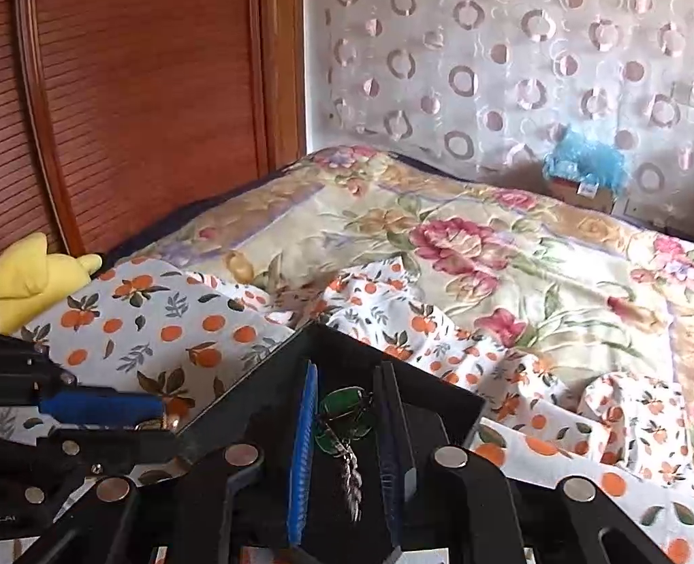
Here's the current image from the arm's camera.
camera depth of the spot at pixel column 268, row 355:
25.1 cm
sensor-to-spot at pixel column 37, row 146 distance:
67.1 cm
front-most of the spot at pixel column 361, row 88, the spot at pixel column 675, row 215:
the spot at pixel column 675, row 215
